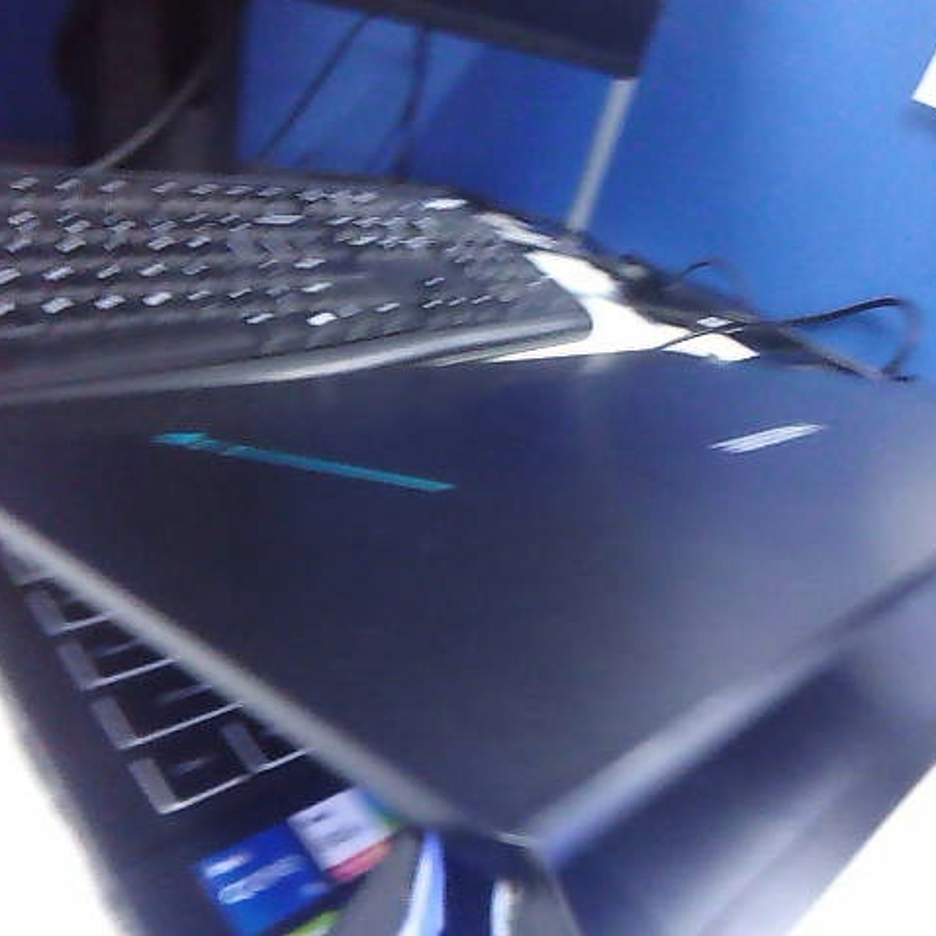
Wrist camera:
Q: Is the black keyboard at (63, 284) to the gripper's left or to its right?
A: left
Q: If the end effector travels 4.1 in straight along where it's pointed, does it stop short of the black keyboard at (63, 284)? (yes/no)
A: yes
